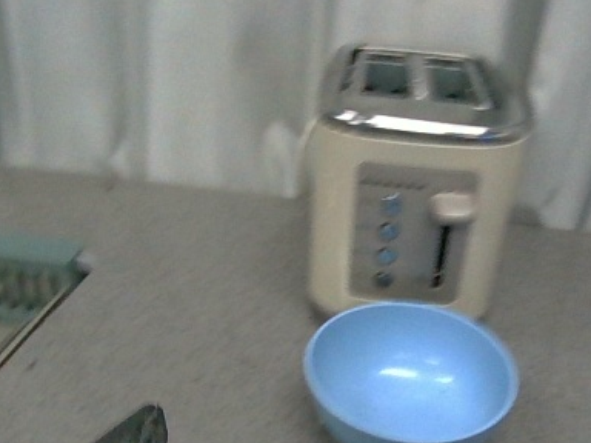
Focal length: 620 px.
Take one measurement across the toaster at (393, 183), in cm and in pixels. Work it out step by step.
Real size ≈ 15.0 cm
Edge pixels: (311, 177), (515, 192)
Size in the image = sqrt((515 - 311)^2 + (192 - 177)^2) = 205 px
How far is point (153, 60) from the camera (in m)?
0.653
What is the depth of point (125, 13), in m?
0.643
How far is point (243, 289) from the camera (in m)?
0.563
